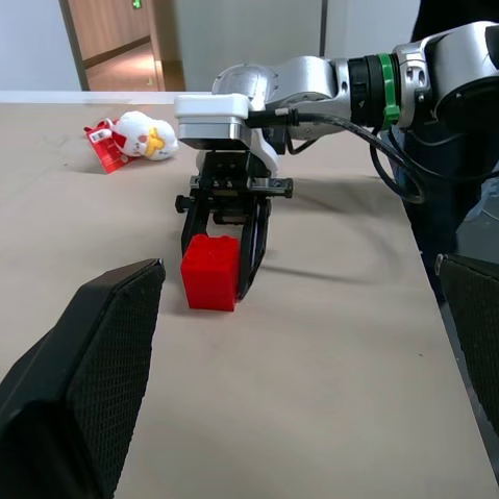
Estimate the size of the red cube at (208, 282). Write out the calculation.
Real span ≈ 4.8 cm
Opposite edges: (206, 310), (212, 237)
Span in the image = sqrt((212 - 206)^2 + (310 - 237)^2) = 73 px
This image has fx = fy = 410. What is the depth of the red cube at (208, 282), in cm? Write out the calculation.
Depth = focal length * real span / span in the image = 410 * 4.8 / 73 = 27.0 cm
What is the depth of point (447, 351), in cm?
24.3
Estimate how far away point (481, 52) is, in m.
0.285
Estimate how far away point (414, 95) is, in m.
0.310
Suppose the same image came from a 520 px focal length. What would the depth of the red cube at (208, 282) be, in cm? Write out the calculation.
Depth = focal length * real span / span in the image = 520 * 4.8 / 73 = 34.2 cm
